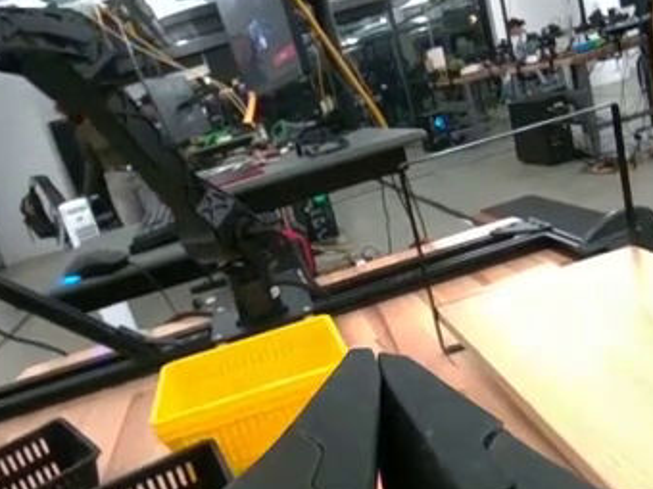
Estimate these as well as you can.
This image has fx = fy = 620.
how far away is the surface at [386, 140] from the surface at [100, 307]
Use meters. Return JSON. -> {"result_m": 0.582}
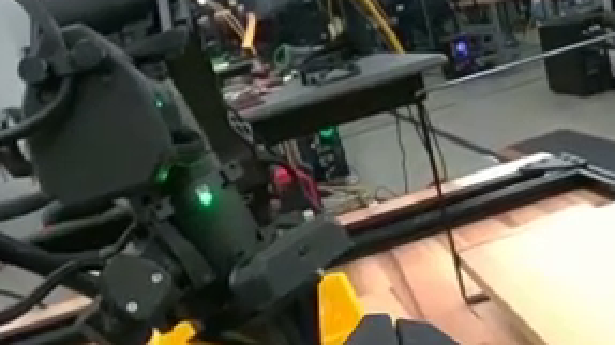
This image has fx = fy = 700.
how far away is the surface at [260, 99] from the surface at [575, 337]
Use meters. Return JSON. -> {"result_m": 0.848}
